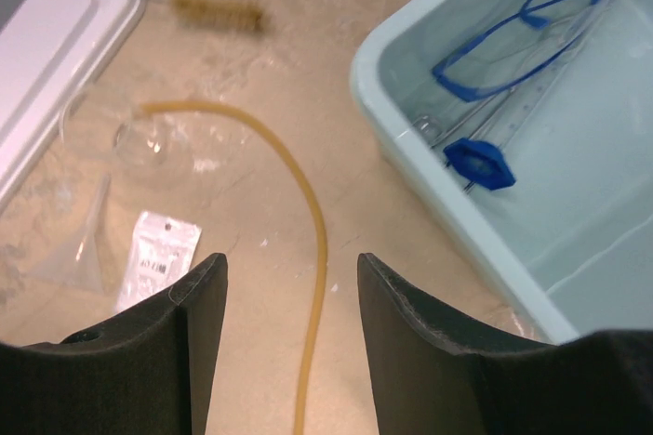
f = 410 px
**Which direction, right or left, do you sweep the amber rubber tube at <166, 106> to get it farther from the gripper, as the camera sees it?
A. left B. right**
A

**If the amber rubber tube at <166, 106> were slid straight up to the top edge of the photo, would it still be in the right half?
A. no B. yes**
A

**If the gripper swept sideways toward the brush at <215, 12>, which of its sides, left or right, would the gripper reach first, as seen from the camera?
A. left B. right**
B

